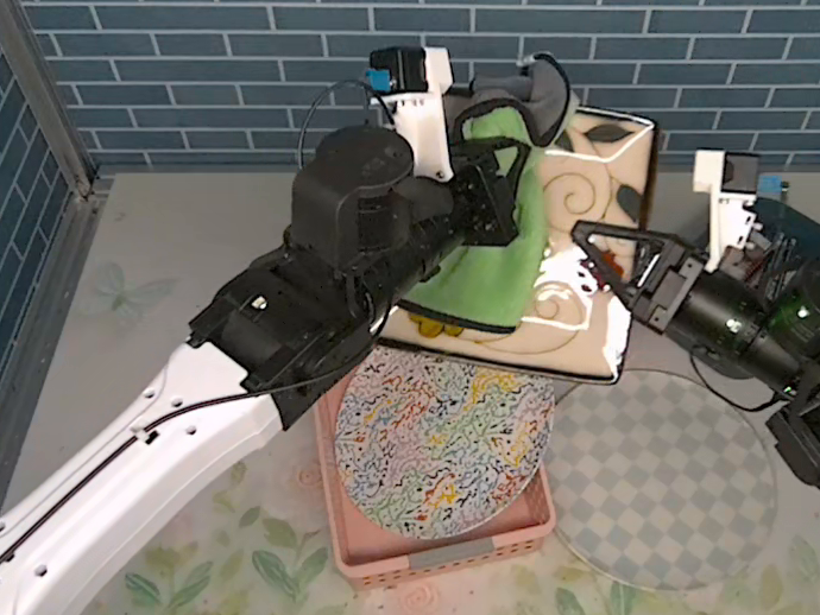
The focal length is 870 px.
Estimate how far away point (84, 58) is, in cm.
112.0
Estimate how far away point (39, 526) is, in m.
0.427
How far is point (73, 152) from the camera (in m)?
1.213
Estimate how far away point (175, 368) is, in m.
0.483
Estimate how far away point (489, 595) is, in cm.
86.2
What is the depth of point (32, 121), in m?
1.157
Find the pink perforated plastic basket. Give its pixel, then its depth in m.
(361, 551), 0.883 m
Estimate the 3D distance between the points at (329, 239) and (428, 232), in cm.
9.9
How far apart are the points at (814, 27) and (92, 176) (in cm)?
99.9
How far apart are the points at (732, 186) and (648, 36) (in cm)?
50.8
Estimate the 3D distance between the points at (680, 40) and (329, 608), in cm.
77.6
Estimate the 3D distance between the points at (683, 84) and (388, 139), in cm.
75.3
